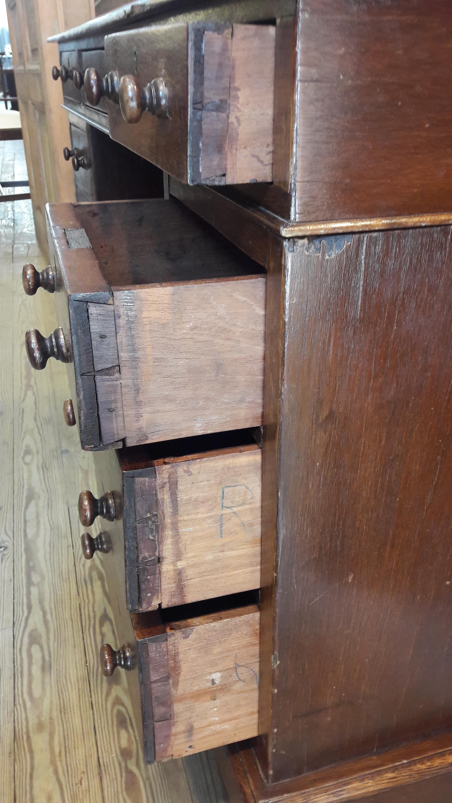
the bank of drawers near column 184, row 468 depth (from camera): 948 millimetres.
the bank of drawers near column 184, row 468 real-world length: 592 millimetres.
